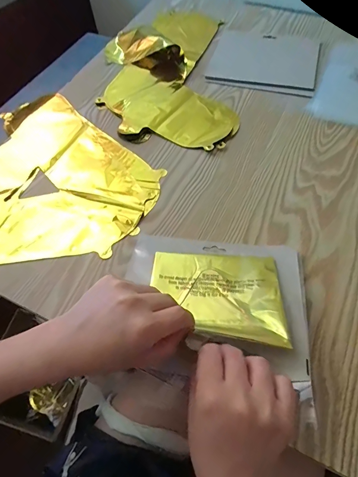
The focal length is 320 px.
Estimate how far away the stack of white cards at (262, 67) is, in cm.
61.2
